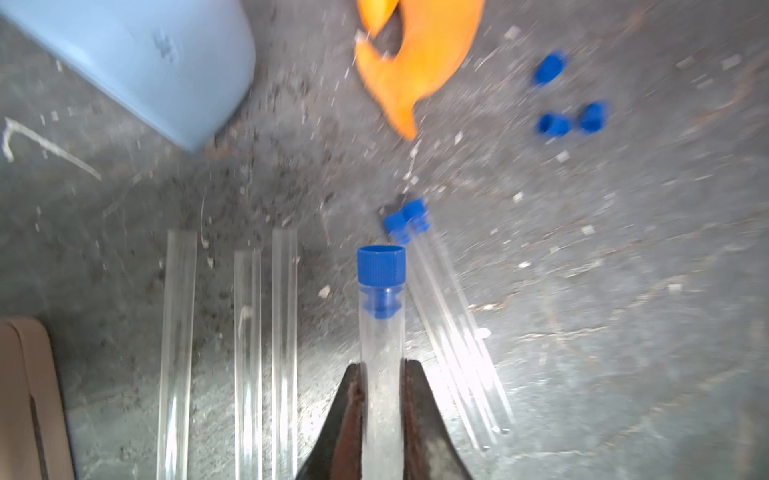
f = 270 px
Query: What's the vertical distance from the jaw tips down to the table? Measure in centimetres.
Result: 8.8 cm.
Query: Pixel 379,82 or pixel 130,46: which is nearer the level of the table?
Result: Pixel 379,82.
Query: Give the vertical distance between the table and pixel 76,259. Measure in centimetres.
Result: 0.0 cm.
